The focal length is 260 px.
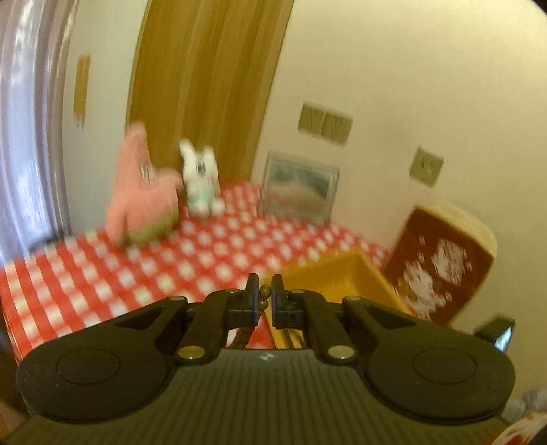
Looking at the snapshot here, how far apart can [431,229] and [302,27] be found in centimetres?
72.5

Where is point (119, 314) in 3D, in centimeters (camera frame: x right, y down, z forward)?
(-24.3, 15.9, 34.5)

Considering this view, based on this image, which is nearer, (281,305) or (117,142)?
(281,305)

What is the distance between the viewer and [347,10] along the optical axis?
1.871ft

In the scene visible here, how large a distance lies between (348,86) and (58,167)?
51.39 inches

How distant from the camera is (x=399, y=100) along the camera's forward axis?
0.597 metres

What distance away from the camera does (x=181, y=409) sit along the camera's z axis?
0.127ft

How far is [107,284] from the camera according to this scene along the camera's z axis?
387mm

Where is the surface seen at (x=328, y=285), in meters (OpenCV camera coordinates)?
(0.121, 0.136, 0.484)

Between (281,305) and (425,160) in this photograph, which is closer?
(281,305)

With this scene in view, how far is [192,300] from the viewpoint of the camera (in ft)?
1.395

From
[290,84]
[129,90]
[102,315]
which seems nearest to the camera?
[102,315]

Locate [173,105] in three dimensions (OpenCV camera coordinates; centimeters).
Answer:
(-22.1, -26.3, 53.1)

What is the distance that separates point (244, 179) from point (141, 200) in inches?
20.26

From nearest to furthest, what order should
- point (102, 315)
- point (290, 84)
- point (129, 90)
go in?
point (102, 315) < point (129, 90) < point (290, 84)

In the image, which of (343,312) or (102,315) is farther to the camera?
(102,315)

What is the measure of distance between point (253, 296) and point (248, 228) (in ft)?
1.863

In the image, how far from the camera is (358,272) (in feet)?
1.533

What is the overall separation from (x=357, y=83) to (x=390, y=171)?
0.920 ft

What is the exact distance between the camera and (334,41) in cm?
63.4

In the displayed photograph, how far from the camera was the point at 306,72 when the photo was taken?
2.361 feet

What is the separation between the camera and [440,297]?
1.496 feet

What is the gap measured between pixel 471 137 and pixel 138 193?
0.830m
